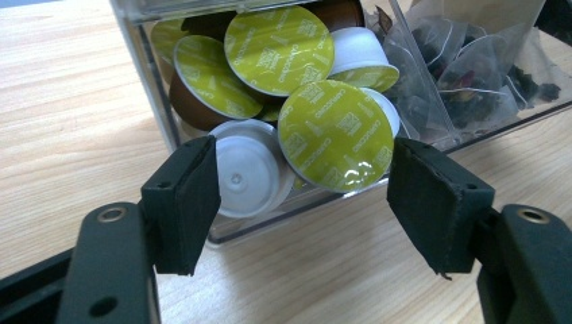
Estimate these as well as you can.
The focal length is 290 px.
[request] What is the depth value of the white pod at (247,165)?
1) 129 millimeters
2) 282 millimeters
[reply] 1
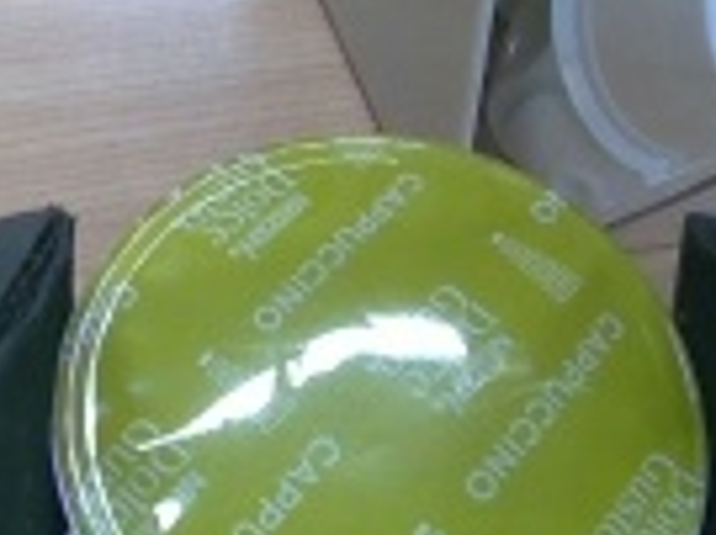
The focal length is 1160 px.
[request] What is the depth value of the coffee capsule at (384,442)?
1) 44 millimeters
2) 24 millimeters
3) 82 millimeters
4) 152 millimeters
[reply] 3
